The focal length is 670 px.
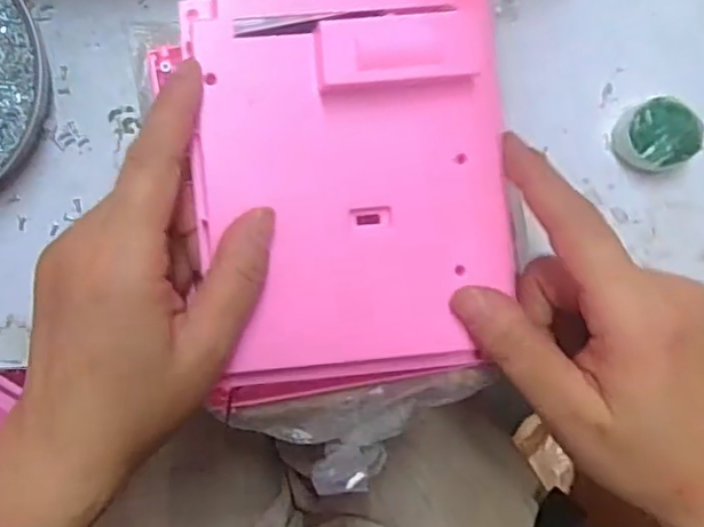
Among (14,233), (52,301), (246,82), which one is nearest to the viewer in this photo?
(52,301)

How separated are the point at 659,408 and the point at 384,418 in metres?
0.113

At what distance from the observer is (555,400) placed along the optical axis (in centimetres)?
26.4

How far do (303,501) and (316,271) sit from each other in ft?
0.709

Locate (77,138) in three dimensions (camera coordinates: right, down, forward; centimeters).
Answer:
(-14.1, -6.5, 32.7)

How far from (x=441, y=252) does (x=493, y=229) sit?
0.078ft

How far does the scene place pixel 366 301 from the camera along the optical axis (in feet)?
0.914

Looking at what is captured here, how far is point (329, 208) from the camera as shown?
0.885 ft

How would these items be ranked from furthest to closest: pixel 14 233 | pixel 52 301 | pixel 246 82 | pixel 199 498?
1. pixel 199 498
2. pixel 14 233
3. pixel 246 82
4. pixel 52 301

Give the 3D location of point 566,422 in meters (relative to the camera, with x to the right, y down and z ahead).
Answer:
(0.076, 0.058, 0.265)

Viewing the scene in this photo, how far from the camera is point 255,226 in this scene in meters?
0.246

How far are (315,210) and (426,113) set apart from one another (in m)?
0.058

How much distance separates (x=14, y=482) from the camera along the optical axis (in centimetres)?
23.3

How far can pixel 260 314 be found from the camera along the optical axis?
264 millimetres

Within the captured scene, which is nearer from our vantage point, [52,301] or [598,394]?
[52,301]

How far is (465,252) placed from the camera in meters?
0.282

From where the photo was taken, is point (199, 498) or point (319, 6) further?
point (199, 498)

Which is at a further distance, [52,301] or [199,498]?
[199,498]

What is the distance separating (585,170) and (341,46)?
0.521 ft

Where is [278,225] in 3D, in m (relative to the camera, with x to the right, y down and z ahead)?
(-0.030, -0.015, 0.264)

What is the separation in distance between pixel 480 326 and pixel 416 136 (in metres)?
0.078

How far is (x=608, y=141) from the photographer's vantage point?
35.3 centimetres

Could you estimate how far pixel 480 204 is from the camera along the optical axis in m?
0.283
